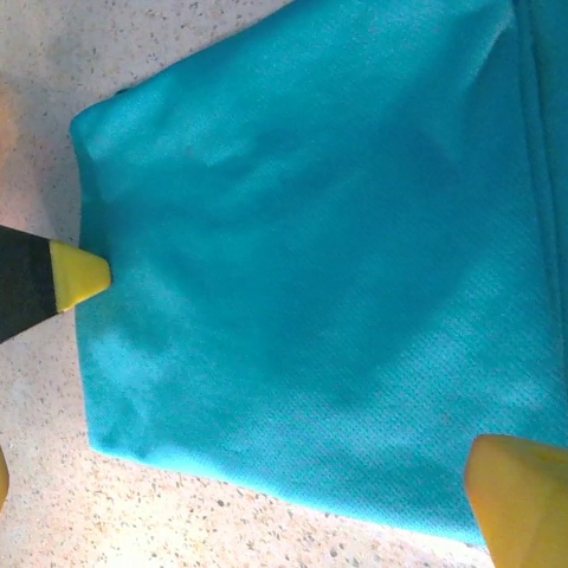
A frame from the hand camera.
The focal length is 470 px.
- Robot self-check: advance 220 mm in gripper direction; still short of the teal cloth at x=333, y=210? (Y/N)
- N
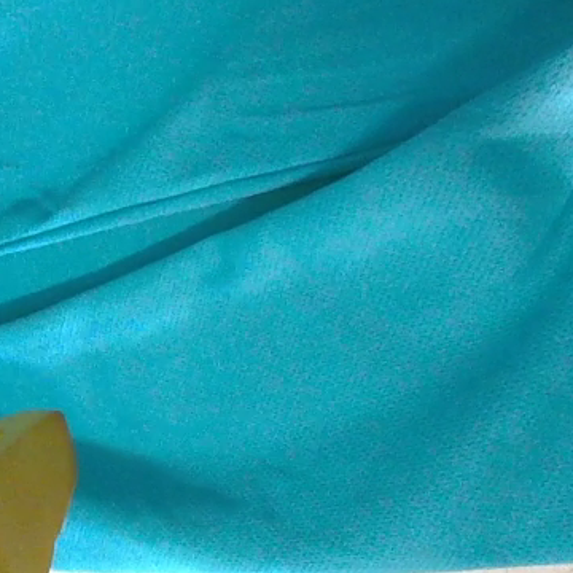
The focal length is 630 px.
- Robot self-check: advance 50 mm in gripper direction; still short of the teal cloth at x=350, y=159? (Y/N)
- Y
